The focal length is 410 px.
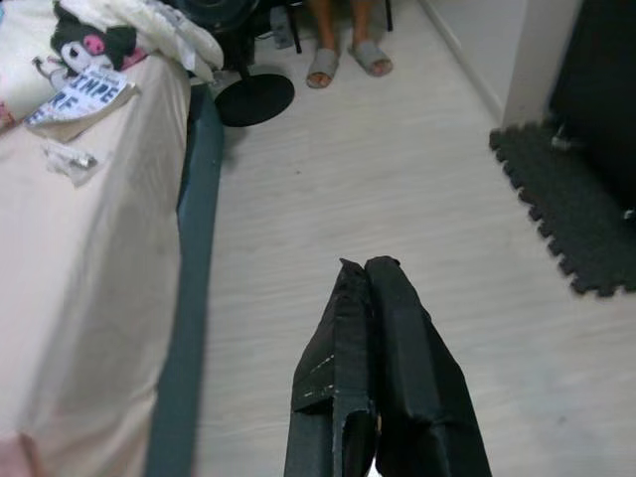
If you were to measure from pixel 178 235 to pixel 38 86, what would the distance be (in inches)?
16.72

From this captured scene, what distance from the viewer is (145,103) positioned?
900 mm

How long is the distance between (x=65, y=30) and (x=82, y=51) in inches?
2.50

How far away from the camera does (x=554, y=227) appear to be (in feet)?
3.119

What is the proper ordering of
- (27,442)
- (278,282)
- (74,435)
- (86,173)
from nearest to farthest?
(27,442)
(74,435)
(86,173)
(278,282)

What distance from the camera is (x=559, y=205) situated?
0.982 m

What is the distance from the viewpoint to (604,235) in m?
0.915

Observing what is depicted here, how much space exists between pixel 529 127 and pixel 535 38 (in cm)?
24.8

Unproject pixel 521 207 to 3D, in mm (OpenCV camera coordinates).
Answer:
(500, -79, 1017)

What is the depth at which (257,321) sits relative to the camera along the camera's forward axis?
968 mm

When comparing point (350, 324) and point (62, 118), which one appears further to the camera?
point (62, 118)

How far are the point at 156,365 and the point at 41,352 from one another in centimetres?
22.4

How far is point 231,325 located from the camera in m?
0.977

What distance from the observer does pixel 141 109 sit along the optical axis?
883 millimetres

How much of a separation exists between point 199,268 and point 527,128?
99.0 centimetres

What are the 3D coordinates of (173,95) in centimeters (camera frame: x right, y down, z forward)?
(-38.0, -36.6, 103.4)

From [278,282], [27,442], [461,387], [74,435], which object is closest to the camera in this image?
[461,387]

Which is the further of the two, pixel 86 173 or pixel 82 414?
pixel 86 173

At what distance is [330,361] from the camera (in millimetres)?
69

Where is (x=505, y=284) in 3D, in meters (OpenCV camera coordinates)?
(0.411, 0.103, 0.909)

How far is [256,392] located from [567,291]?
27.79 inches

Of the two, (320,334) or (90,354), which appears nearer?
(320,334)

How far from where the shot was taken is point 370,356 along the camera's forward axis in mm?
69
